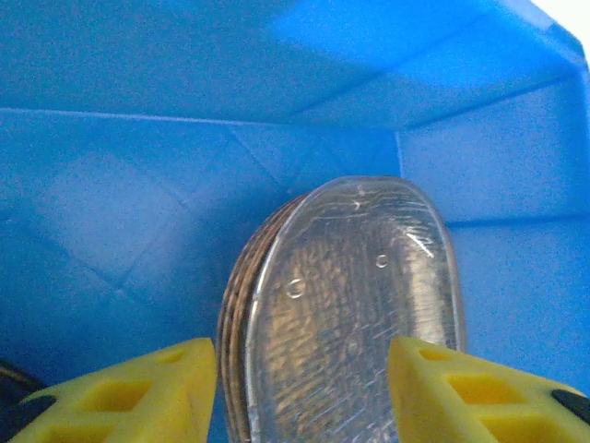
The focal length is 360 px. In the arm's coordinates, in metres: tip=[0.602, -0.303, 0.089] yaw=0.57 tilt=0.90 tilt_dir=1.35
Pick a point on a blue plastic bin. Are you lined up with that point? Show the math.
Blue plastic bin: at (134, 198)
Going straight down, the gripper lands at: (251, 343)
Gap right in the image ≈ -0.028 m
Gap up in the image ≈ 0.045 m
Image right, in the arm's axes = (cos(yaw), sin(yaw)) = (cos(0.57), sin(0.57)) = (0.842, 0.540)
Image up, in the arm's axes = (-sin(yaw), cos(yaw)) = (-0.540, 0.842)
Move = gap right × image right + gap up × image up = -0.028 × (0.842, 0.540) + 0.045 × (-0.540, 0.842) = (-0.048, 0.023) m
New position = tip + move = (0.602, -0.303) + (-0.048, 0.023) = (0.554, -0.280) m
Length of the move = √((-0.048)² + 0.023²) = 0.053 m
Lined up (within 0.02 m)? 0.053 ≥ 0.02, so no
